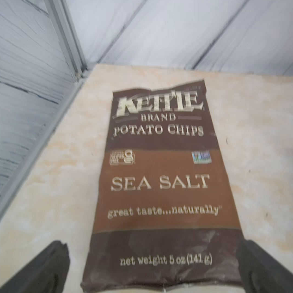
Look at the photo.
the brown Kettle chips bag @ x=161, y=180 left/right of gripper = right
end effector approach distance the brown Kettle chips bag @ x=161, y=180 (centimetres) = 11
